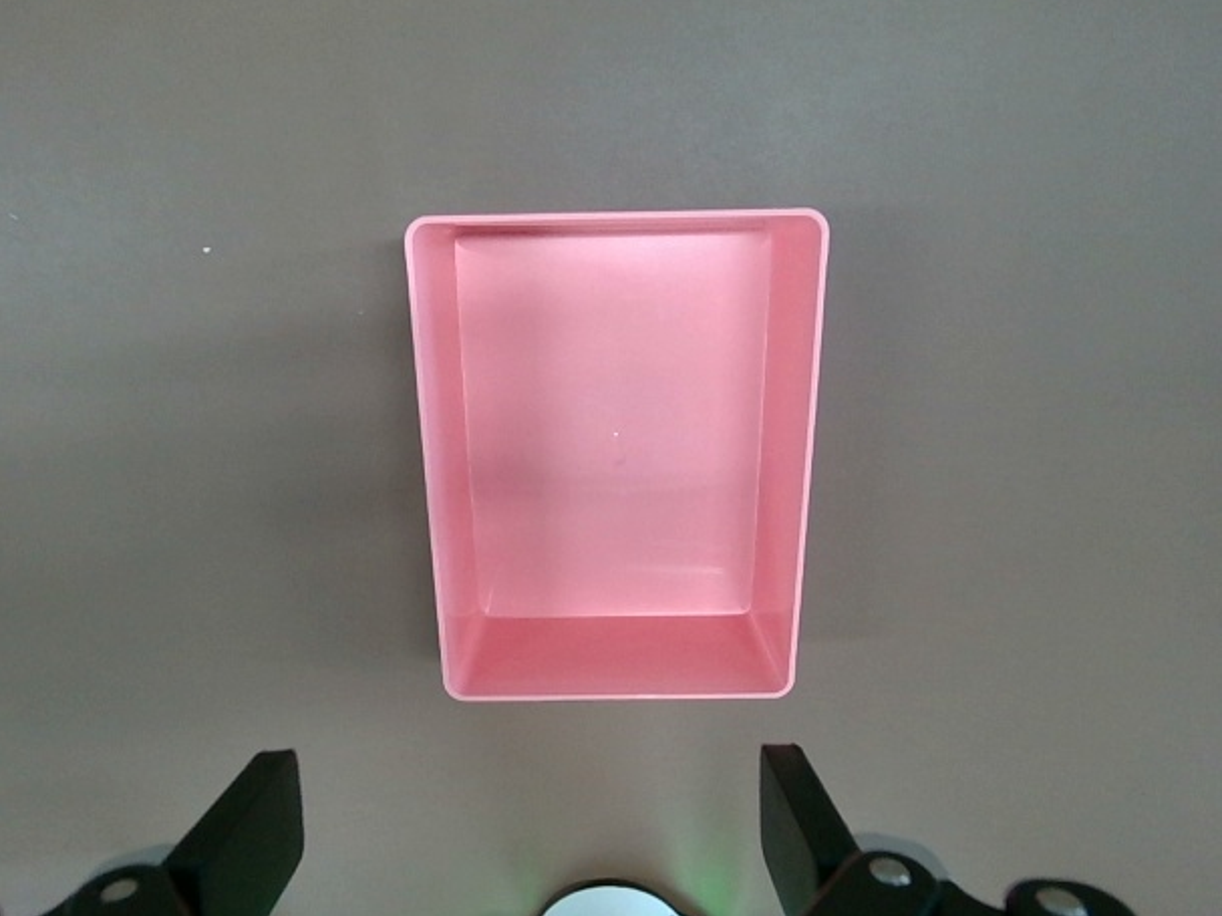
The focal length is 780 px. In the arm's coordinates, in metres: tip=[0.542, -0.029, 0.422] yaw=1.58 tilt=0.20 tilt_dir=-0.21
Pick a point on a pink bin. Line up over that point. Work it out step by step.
Pink bin: at (621, 363)
Going straight down, the gripper lands at: (586, 378)
Gap right in the image ≈ 0.025 m
Gap up in the image ≈ 0.012 m
Image right, in the arm's axes = (cos(yaw), sin(yaw)) = (cos(1.58), sin(1.58)) = (-0.009, 1.000)
Image up, in the arm's axes = (-sin(yaw), cos(yaw)) = (-1.000, -0.009)
Move = gap right × image right + gap up × image up = 0.025 × (-0.009, 1.000) + 0.012 × (-1.000, -0.009) = (-0.012, 0.025) m
Target = tip + move = (0.542, -0.029) + (-0.012, 0.025) = (0.530, -0.004) m
Length of the move = √((-0.012)² + 0.025²) = 0.028 m
Lined up to begin with (within 0.02 m)? 0.028 ≥ 0.02, so no
